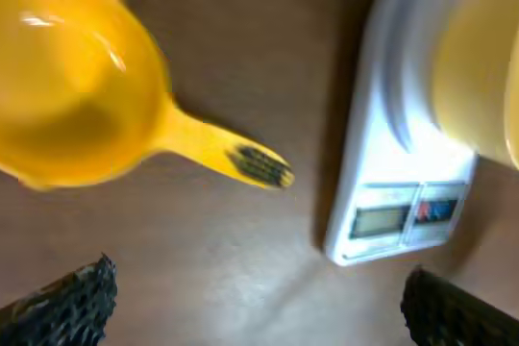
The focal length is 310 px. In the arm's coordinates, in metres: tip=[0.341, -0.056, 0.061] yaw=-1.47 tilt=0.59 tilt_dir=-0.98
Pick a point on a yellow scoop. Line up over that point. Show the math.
Yellow scoop: pixel (62, 91)
Where the gripper would land: (186, 213)
Error right in the image ≈ -0.049 m
Error up in the image ≈ 0.059 m
Image right, in the arm's axes = (cos(yaw), sin(yaw)) = (cos(-1.47), sin(-1.47)) = (0.101, -0.995)
Image up, in the arm's axes = (-sin(yaw), cos(yaw)) = (0.995, 0.101)
Move = error right * image right + error up * image up = -0.049 * (0.101, -0.995) + 0.059 * (0.995, 0.101) = (0.054, 0.055) m
Target = tip + move = (0.341, -0.056) + (0.054, 0.055) = (0.395, -0.001) m
Length of the move = sqrt(0.054^2 + 0.055^2) = 0.077 m
Lined up before the move (within 0.02 m)? 0.077 >= 0.02, so no
